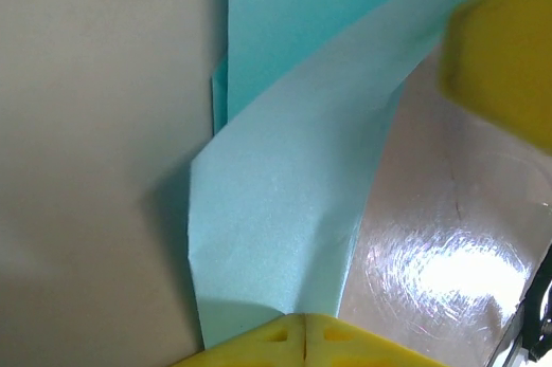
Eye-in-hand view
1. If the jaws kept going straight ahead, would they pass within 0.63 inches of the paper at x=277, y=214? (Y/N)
N
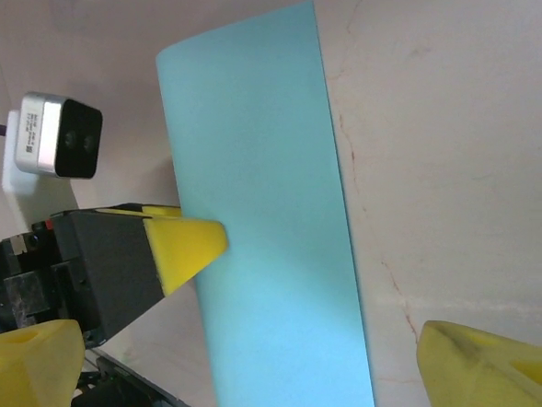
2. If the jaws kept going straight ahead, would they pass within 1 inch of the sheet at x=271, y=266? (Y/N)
N
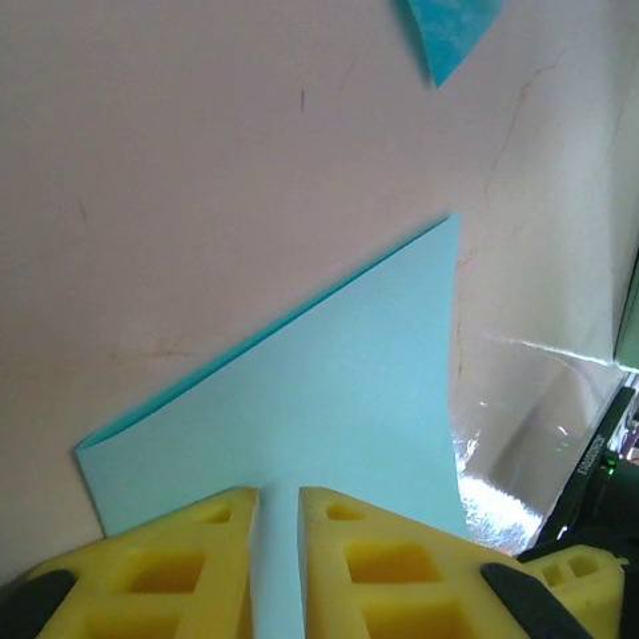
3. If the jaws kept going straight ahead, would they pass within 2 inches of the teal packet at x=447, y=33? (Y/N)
N
